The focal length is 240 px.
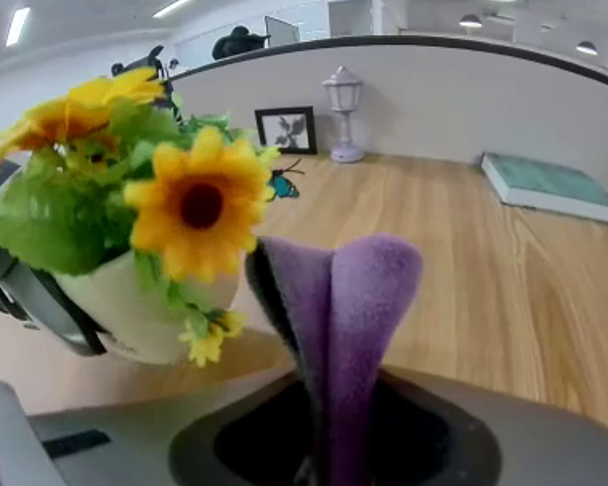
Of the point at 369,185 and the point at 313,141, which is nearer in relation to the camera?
the point at 369,185

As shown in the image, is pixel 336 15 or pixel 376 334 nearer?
pixel 376 334

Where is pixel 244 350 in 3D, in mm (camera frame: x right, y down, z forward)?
(-52, 92, 198)

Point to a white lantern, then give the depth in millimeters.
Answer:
[342,97], 418 millimeters

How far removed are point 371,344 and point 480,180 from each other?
0.449m

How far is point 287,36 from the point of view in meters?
2.823

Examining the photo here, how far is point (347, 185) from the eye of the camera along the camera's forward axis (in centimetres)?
40.9

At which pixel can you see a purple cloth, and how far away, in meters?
(345,321), 0.089 meters

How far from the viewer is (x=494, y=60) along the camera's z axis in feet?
0.976

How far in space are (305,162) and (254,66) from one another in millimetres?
280

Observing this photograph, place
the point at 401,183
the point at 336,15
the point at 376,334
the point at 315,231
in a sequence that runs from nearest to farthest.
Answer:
the point at 376,334 → the point at 315,231 → the point at 401,183 → the point at 336,15

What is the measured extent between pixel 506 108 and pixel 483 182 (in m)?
0.167

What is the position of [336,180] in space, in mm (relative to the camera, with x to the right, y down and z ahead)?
(57, -115, 430)

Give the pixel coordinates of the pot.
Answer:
(130, 305)

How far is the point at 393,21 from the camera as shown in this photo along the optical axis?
3.733m

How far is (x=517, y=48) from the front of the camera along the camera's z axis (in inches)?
10.50

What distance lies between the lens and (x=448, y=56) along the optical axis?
336 mm

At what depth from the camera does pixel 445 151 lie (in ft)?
1.470

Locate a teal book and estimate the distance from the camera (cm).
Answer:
(551, 188), 27.3 cm

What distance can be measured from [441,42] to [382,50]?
0.117 metres

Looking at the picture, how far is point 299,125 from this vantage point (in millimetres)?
533
